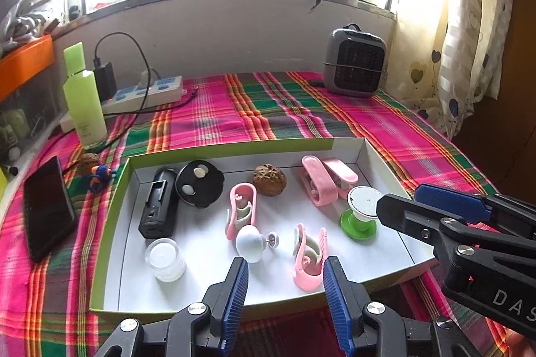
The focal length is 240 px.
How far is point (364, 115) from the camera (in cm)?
35.9
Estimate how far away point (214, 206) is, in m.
0.197
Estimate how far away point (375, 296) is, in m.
0.156
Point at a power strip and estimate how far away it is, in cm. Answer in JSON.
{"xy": [139, 93], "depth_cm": 31.6}
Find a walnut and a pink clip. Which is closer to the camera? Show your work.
Walnut: pixel (269, 180), depth ≈ 19.4 cm
Pink clip: pixel (308, 257), depth ≈ 15.7 cm
Comparison: 15.7 < 19.4
Answer: pink clip
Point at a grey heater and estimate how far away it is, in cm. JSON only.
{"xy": [356, 61], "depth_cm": 35.6}
